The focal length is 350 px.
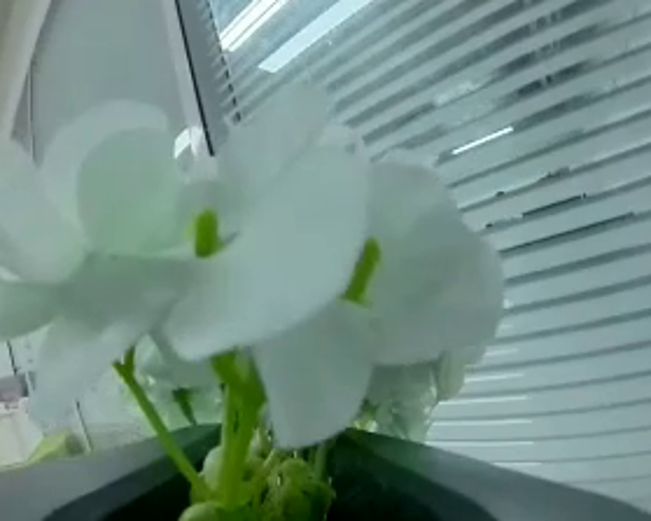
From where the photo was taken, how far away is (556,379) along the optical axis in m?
0.256

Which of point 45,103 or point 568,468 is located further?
point 45,103

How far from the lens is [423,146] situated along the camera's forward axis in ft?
1.001

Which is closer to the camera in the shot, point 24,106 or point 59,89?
point 59,89

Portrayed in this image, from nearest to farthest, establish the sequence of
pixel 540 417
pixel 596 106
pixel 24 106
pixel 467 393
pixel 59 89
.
pixel 596 106 < pixel 540 417 < pixel 467 393 < pixel 59 89 < pixel 24 106

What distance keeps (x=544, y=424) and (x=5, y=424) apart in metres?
1.702

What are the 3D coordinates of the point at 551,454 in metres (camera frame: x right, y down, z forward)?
(0.196, 0.163, 0.257)

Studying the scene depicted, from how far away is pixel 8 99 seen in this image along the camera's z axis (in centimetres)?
158.1

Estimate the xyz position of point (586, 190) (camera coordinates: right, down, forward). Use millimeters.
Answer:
(196, -52, 234)

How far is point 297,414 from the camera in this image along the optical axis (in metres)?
0.075

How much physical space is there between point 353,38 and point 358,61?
2.8 centimetres

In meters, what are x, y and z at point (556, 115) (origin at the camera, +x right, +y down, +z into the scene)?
(0.179, -0.110, 0.240)

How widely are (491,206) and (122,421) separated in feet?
3.261

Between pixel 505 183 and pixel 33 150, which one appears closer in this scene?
pixel 505 183

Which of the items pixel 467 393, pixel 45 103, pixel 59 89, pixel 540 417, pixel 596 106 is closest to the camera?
pixel 596 106

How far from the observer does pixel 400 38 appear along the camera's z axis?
302 millimetres

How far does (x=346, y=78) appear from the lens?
34.1 centimetres

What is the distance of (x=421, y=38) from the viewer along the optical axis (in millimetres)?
291

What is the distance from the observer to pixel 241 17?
41.2cm

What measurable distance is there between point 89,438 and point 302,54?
4.596 ft

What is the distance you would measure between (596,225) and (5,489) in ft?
1.089

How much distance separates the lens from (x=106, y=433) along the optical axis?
0.917 metres

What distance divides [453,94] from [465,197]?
3.52 inches
